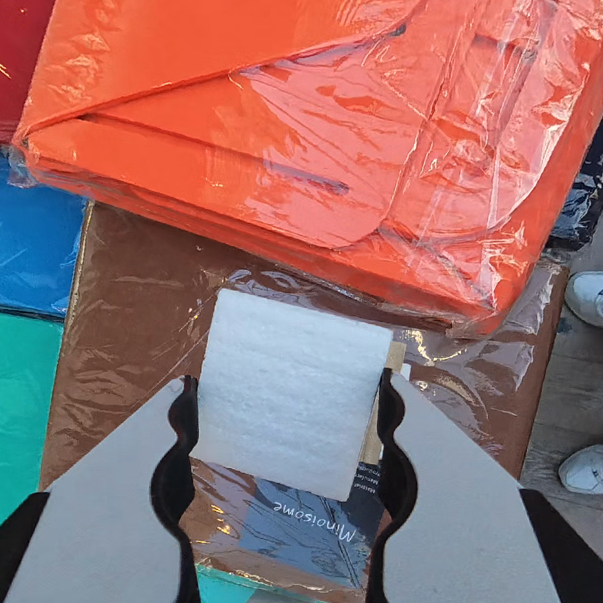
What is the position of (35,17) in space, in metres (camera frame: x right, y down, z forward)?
(-0.196, -0.196, 0.443)

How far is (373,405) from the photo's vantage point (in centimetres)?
14.1

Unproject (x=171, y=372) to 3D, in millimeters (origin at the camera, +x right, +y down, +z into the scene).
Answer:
(-94, 57, 376)

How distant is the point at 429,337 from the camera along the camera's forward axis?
1.153 ft

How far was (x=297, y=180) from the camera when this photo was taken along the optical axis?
322 mm

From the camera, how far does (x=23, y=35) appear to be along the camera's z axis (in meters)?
0.44

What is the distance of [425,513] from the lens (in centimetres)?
8.1

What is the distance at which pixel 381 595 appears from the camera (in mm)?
65

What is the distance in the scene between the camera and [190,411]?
124 millimetres

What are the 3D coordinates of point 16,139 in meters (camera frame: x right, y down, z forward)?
(-0.191, -0.099, 0.382)

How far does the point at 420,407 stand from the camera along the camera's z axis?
0.11 meters

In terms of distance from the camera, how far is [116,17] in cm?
36.6

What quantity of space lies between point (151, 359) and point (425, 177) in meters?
0.22
